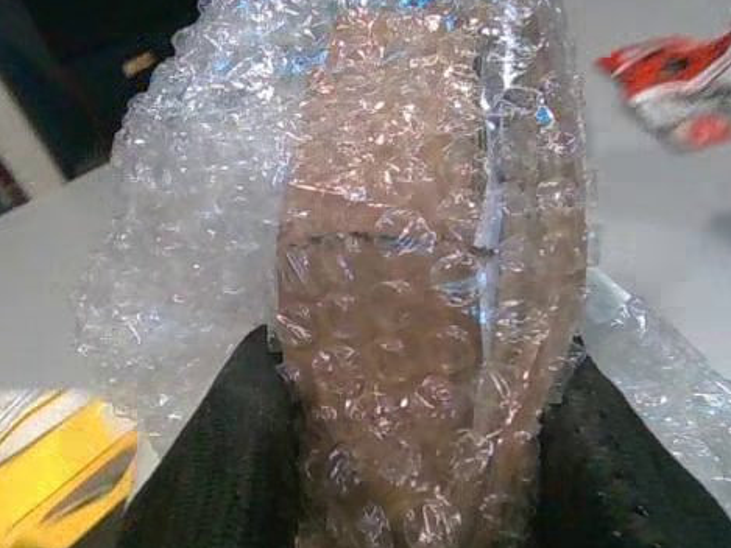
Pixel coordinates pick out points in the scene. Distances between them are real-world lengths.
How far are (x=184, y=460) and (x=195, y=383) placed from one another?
0.048 m

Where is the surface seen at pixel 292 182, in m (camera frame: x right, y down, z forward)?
(-0.010, -0.012, 0.087)

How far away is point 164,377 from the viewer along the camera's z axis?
11.5 centimetres

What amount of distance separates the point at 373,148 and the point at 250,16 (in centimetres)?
3.8

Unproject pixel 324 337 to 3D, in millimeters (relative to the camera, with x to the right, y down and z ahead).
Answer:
(-5, 8, 79)

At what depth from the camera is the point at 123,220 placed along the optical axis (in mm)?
115

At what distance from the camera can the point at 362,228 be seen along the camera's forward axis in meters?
0.080

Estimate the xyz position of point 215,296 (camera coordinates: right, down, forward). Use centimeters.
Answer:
(-2.5, 0.4, 10.5)

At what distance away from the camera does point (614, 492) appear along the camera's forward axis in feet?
0.202

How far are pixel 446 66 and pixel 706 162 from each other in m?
0.260

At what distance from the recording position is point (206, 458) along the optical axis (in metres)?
0.065

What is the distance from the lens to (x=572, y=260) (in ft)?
0.257

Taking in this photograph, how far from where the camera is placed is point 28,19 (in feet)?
3.065

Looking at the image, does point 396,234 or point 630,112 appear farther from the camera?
point 630,112

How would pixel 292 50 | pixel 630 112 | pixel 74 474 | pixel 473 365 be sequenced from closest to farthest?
pixel 473 365 → pixel 292 50 → pixel 74 474 → pixel 630 112

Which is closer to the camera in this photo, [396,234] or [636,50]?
[396,234]

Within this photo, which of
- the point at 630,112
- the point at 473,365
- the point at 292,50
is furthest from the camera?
the point at 630,112

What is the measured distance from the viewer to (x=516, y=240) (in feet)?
0.257

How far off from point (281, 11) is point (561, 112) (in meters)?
0.049

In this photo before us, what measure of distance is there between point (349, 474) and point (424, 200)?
3.5cm

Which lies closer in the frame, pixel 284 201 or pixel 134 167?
pixel 284 201

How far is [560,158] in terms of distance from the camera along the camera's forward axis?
0.083 m

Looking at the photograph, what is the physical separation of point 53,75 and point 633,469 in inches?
43.80
